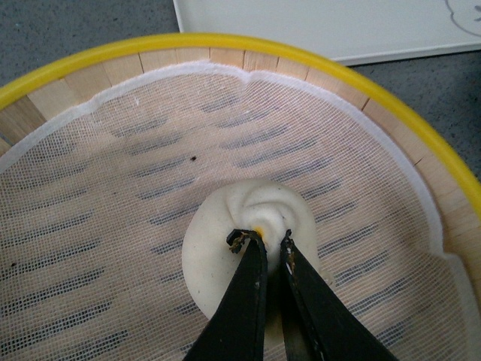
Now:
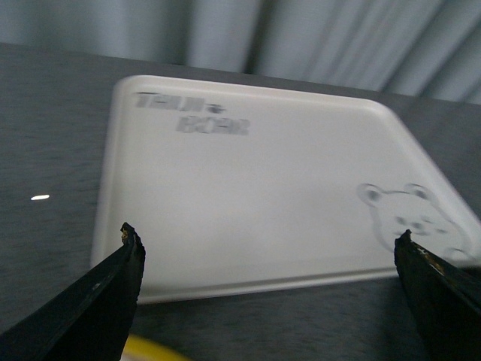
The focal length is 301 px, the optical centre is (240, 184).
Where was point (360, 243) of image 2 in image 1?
[435, 30]
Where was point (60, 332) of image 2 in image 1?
on the gripper
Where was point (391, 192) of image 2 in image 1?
out of view
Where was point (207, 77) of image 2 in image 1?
out of view
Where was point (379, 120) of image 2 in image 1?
out of view
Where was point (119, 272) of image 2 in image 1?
on the gripper
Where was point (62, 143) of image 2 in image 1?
out of view
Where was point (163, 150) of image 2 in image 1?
out of view
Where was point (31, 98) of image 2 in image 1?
out of view
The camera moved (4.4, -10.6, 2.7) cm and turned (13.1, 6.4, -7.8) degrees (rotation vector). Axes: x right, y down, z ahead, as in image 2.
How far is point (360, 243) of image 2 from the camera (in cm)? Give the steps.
Same point in image 1: (435, 30)
Lens distortion: small
Corrected for the turn = (435, 30) rotated by (-13.1, -6.4, 7.8) degrees = (391, 137)
Shift in y = 137 - 243 = -106 px
Pixels from centre = 137 - 184 = -47 px
Depth = (focal length * move down - pixels from centre * move ahead) / shift = (301 * (-10.6) - (-47) * 2.7) / (-106) = (-3190.6 - (-126.9)) / (-106) = -3063.7 / (-106) = 28.9 cm
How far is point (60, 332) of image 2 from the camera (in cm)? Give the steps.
Same point in image 1: it moves with the camera, so can't triangulate
Depth ~ 6.1 cm
